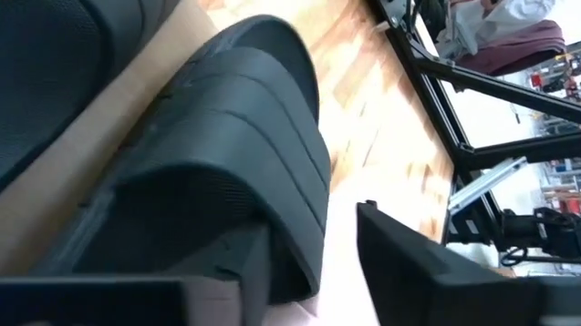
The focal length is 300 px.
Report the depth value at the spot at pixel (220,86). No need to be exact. 11 centimetres.
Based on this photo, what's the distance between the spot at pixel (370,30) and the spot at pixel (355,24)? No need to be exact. 4 centimetres.
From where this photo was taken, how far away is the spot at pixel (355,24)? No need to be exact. 40 centimetres.
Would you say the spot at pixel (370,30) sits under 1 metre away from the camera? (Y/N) Y.
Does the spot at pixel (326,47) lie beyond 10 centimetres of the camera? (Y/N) Y.
